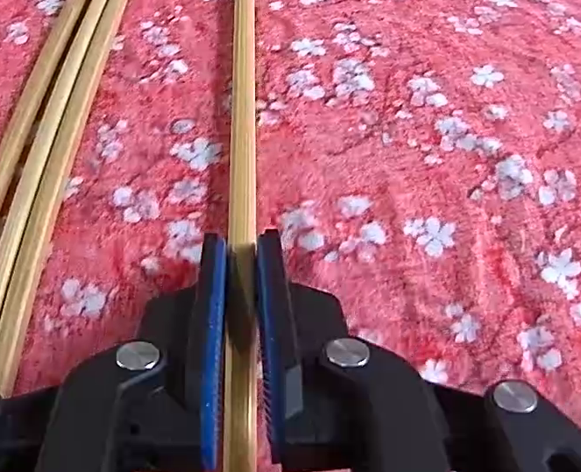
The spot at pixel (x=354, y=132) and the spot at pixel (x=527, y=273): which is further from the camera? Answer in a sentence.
The farther one is the spot at pixel (x=354, y=132).
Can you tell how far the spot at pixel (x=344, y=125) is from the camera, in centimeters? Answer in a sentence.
It's 15.3cm away.
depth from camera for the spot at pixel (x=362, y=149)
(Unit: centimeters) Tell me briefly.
14.9cm from the camera.
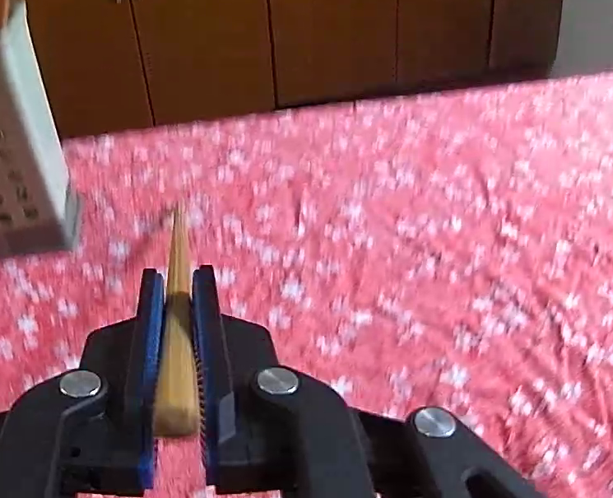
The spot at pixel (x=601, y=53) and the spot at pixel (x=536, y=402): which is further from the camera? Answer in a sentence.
The farther one is the spot at pixel (x=601, y=53).
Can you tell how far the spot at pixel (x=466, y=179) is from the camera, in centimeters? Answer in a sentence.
It's 34.6cm away.
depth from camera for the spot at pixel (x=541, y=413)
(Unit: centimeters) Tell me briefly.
21.5cm from the camera.
